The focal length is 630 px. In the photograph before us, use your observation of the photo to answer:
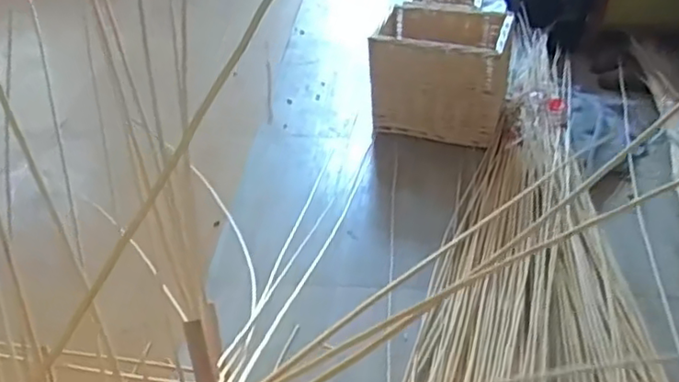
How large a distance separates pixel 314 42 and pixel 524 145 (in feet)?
3.013

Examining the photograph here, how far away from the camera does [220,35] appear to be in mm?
2107

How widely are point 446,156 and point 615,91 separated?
0.570 meters

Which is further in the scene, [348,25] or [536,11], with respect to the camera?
[348,25]

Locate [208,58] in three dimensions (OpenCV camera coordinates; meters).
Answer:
(-0.431, -0.435, 2.078)

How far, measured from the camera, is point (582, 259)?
1263 millimetres

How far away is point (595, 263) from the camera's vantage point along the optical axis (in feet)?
4.113

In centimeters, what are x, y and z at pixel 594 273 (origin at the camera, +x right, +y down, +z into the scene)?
(50.3, 16.2, 123.5)

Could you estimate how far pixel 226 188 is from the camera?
4.951 feet

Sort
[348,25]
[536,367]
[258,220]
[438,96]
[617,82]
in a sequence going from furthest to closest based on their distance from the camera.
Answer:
1. [348,25]
2. [617,82]
3. [438,96]
4. [258,220]
5. [536,367]

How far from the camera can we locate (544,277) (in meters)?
1.249

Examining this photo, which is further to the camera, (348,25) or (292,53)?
(348,25)

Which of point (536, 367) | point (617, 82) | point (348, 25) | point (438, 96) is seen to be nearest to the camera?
point (536, 367)

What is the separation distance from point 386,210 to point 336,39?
945 mm

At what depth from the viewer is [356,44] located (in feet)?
7.217

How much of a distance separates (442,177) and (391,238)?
254 mm

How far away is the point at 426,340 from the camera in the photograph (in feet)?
3.797

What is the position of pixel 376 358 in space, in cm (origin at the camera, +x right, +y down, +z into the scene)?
(6.6, 30.3, 113.2)

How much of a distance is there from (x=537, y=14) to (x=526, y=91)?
36.9 centimetres

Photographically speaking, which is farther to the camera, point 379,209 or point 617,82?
point 617,82

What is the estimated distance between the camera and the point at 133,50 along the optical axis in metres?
2.053

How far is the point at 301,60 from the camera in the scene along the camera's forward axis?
2102 millimetres

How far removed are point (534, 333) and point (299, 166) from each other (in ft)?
2.418
